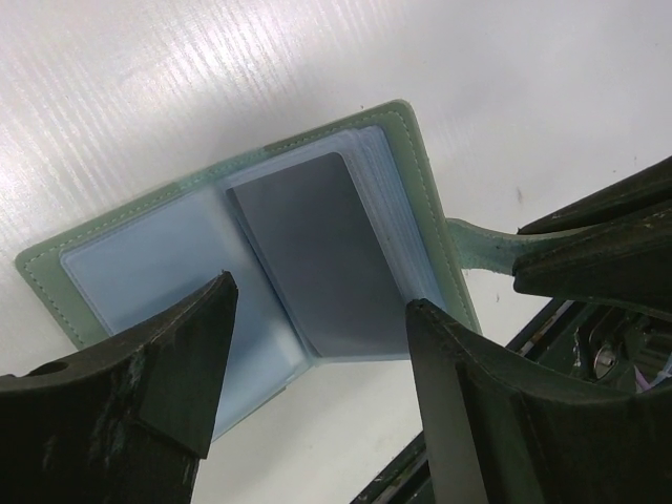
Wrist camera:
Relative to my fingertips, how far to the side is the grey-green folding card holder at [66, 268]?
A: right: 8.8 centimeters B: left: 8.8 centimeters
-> B
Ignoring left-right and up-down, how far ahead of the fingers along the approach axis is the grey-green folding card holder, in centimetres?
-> 0.7 centimeters
